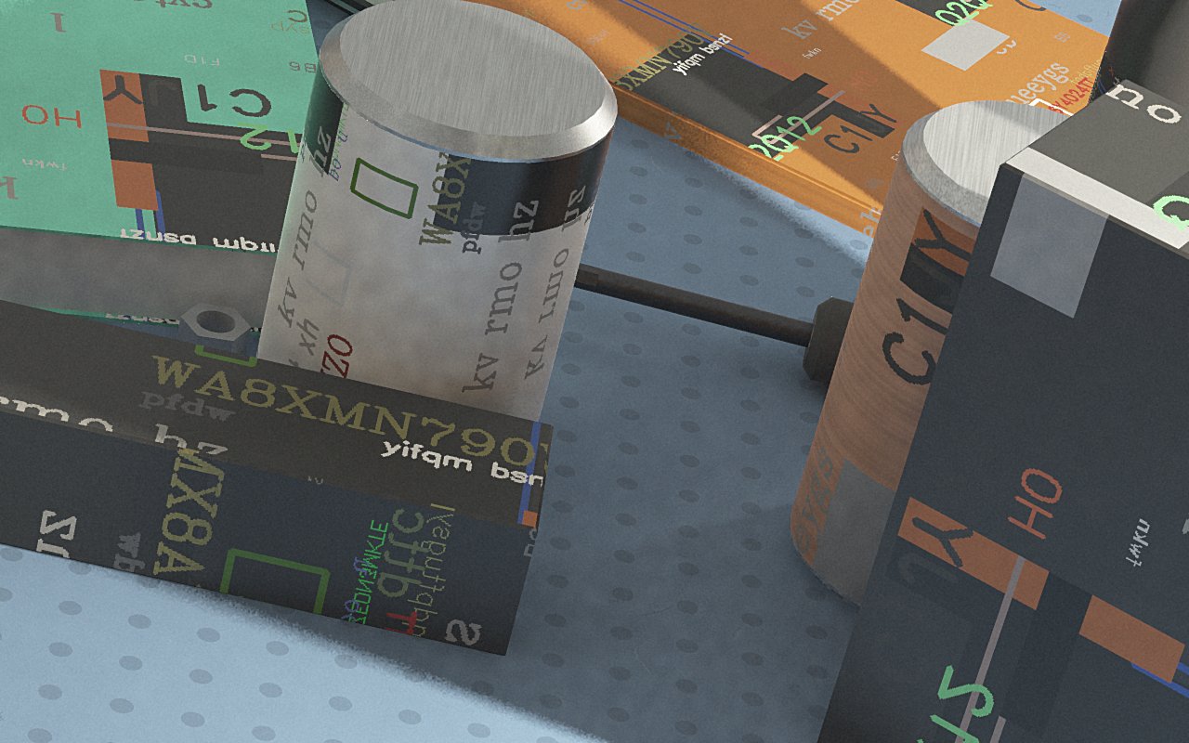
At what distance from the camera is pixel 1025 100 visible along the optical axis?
125.3 centimetres

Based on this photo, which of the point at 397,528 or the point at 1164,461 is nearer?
the point at 1164,461

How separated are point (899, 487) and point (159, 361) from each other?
0.184m

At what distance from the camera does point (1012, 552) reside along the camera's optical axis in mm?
911

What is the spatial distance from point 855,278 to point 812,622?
0.175m

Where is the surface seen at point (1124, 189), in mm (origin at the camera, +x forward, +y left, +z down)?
(878, -116, -40)

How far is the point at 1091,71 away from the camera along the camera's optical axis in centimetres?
128.1

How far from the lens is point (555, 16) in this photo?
1.231 metres

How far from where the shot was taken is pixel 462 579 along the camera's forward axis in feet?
3.131

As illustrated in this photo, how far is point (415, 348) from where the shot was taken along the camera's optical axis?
97.8 centimetres

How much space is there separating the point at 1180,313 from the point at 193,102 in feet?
1.120

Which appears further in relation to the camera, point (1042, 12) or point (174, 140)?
point (1042, 12)

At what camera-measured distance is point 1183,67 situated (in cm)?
108.7

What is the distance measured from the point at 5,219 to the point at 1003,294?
11.12 inches

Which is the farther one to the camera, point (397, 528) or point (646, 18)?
point (646, 18)

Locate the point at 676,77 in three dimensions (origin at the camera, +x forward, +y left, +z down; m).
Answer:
(1.215, -0.025, -0.089)

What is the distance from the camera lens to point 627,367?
1088 millimetres

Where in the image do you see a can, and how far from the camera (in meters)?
(439, 204), 0.956 meters
